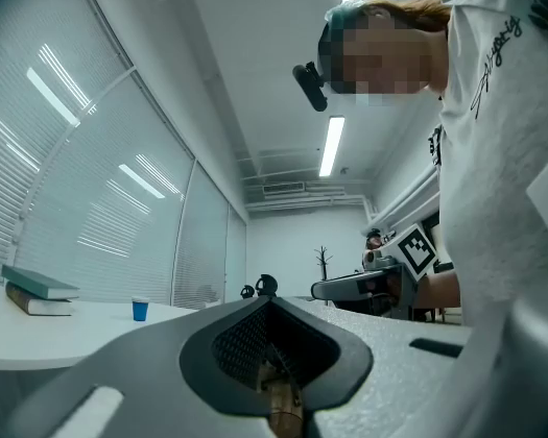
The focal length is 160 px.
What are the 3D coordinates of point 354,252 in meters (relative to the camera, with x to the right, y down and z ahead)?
(1.864, 0.789, 3.385)

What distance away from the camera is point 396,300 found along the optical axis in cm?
16.2

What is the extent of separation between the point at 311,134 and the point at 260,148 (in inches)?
39.59

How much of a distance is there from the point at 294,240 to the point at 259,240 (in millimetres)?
843

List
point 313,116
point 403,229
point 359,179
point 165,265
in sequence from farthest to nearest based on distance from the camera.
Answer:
point 359,179
point 403,229
point 313,116
point 165,265

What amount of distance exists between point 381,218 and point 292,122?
2.413 metres

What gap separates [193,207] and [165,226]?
1.566 ft

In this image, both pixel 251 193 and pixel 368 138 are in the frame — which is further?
pixel 251 193

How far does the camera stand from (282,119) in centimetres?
234.5

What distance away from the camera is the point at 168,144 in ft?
3.903

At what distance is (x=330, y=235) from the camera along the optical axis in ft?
11.922

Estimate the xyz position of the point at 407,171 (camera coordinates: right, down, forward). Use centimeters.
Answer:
(239.3, -84.7, 226.3)

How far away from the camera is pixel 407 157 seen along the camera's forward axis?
2207 millimetres

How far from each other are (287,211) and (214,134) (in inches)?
99.56

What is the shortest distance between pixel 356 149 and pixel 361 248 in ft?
7.294

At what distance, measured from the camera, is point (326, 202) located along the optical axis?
144.12 inches

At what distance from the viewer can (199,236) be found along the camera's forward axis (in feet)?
5.440

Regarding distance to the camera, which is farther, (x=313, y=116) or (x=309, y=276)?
(x=309, y=276)

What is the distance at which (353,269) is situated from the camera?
126.57 inches

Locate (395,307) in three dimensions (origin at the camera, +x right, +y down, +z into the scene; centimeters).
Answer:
(15.8, 11.5, 16.0)

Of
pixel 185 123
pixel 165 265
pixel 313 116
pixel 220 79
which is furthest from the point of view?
pixel 313 116

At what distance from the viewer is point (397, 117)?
202.9 cm

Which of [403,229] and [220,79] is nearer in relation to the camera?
[220,79]
